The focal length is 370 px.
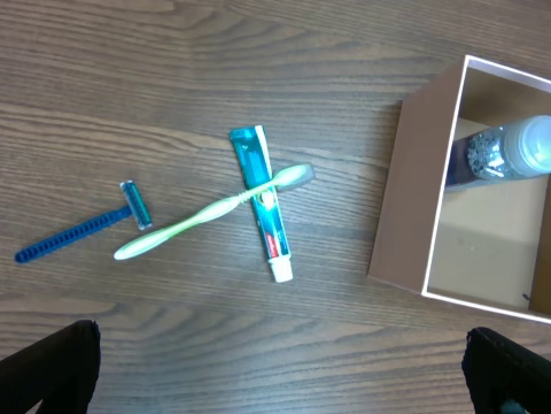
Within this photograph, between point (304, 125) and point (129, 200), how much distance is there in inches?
6.94

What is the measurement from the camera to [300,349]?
350mm

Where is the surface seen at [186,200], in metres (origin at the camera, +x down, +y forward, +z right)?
(-0.006, 0.344, -0.081)

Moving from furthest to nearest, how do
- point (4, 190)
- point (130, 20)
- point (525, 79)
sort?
point (130, 20)
point (4, 190)
point (525, 79)

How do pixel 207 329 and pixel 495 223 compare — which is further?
pixel 495 223

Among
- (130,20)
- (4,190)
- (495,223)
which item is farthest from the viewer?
(495,223)

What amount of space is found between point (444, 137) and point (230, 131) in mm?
186

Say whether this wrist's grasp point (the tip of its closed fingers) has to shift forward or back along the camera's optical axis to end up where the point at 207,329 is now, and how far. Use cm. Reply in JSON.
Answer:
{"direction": "forward", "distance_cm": 24.4}

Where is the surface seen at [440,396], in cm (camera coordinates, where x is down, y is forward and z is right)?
(18.9, 36.6, 16.5)

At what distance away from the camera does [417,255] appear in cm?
28.0

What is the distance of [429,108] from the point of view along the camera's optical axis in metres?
0.315

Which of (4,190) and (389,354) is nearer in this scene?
(4,190)

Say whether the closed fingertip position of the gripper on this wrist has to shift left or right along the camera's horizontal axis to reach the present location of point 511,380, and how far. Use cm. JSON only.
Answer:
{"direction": "right", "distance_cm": 4.7}

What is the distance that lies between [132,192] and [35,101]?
12.1 cm

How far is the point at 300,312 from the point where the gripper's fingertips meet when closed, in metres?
0.266

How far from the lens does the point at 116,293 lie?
331 millimetres

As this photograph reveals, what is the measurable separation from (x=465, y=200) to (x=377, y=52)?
17.9 cm

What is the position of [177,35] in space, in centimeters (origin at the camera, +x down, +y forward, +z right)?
(-16.2, 35.4, -9.3)

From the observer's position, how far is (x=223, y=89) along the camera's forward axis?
0.356 m

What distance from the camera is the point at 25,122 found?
0.330 metres

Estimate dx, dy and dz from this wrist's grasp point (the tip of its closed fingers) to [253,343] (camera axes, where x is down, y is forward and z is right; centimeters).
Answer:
(9.2, 24.9, -2.2)

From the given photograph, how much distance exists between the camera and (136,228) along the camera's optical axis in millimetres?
336

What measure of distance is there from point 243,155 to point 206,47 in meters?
0.112

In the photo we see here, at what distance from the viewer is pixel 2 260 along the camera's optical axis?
0.320m

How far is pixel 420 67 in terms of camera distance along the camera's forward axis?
1.268 ft

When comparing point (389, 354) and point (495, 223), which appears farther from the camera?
point (495, 223)

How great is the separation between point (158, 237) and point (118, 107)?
0.125 m
